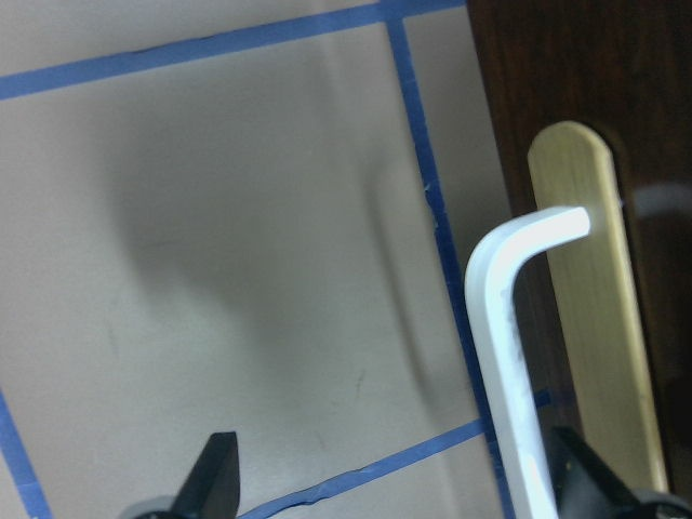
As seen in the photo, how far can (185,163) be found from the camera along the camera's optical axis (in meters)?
0.26

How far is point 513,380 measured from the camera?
6.89 inches

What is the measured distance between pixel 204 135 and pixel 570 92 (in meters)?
0.17

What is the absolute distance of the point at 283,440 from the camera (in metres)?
0.29

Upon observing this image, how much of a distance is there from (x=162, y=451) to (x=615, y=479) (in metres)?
0.24

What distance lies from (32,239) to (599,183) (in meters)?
0.25

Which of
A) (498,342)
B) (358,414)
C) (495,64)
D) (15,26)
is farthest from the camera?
(358,414)

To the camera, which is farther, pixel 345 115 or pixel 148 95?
pixel 345 115

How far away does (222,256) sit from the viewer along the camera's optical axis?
0.27 metres

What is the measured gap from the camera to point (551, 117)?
177 mm

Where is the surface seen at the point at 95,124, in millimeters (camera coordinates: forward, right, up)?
(241, -124, 64)

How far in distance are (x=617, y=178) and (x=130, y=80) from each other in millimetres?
216

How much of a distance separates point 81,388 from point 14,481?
5.9 centimetres

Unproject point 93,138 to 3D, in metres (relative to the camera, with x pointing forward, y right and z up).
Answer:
(0.242, -0.125, 0.057)

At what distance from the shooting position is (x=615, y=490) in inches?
4.42

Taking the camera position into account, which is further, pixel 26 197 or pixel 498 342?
pixel 26 197

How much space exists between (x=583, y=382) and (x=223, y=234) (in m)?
0.18

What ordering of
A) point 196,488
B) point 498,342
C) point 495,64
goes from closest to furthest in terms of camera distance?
point 196,488 → point 498,342 → point 495,64

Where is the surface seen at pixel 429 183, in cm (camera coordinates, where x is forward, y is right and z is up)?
(29.0, 4.3, 4.3)

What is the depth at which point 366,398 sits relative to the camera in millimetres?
302

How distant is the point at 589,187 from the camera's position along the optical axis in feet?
0.54

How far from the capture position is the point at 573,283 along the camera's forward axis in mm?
189

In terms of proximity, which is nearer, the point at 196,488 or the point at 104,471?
the point at 196,488
